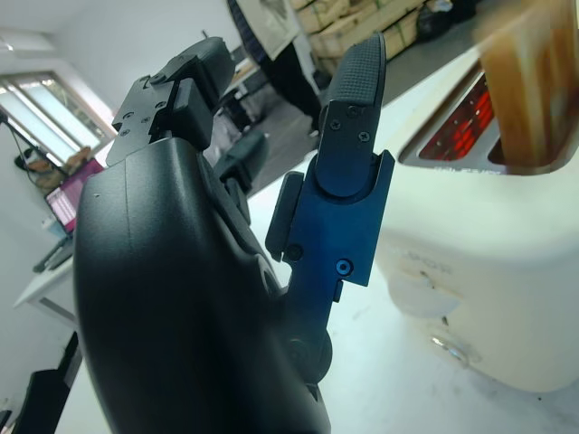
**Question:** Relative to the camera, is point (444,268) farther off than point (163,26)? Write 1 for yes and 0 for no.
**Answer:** 0

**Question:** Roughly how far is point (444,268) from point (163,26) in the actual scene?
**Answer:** 3973 millimeters.

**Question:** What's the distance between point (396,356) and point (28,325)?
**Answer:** 2145 millimeters.

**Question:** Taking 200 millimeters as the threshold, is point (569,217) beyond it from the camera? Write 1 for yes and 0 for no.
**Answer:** 0

